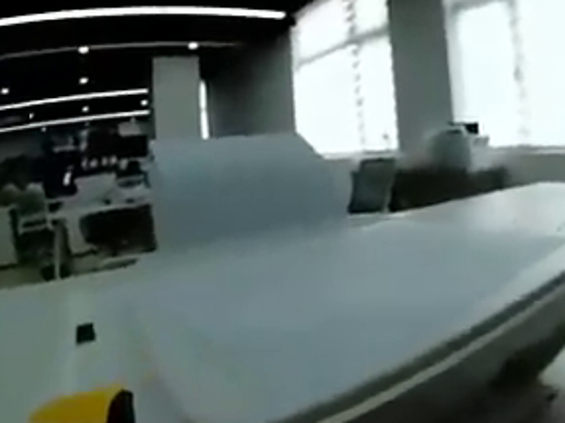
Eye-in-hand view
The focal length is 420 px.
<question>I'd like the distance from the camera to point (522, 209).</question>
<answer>1.22 meters</answer>
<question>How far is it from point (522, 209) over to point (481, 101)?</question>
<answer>1.71 meters</answer>
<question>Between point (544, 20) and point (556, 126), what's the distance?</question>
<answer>0.71 meters</answer>
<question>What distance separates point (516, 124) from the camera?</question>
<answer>2.38 meters</answer>
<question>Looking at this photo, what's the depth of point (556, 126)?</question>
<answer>2.13 meters</answer>
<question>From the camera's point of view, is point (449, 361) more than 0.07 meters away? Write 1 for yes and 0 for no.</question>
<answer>1</answer>
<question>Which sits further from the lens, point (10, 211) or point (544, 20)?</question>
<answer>point (10, 211)</answer>
